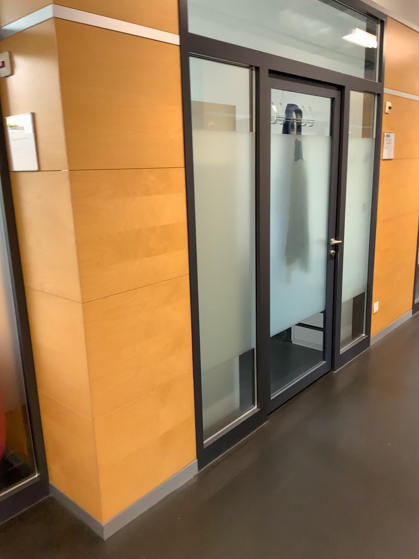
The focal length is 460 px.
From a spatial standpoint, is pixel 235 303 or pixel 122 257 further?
pixel 235 303

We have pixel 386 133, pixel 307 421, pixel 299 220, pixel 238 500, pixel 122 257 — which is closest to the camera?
pixel 122 257

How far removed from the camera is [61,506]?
2.22m

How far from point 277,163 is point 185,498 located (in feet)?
6.46

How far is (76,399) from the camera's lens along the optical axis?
6.23 ft

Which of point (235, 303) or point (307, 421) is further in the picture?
point (307, 421)

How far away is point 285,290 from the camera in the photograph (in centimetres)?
309

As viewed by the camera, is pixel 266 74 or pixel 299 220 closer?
pixel 266 74

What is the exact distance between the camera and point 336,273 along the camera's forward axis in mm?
3459

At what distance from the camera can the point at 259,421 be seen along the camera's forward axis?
2.90 m

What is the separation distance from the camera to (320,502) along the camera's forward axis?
2.20 m

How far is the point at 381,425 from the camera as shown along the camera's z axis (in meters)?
2.82

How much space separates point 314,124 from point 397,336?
2.10 meters

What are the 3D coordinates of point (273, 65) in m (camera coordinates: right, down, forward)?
(0.35, -1.14, 2.54)

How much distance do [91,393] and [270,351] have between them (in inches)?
88.9

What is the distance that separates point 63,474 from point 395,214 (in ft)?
10.5

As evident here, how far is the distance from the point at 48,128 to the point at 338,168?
2234mm

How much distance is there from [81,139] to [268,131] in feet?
4.73

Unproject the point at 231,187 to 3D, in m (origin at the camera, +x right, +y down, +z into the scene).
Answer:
(0.12, -0.46, 2.50)

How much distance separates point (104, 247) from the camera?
6.05ft

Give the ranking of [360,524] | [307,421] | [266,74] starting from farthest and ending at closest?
[307,421]
[266,74]
[360,524]

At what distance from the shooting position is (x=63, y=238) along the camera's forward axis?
1853 mm

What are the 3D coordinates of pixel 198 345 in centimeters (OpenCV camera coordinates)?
(-5, 38, 244)
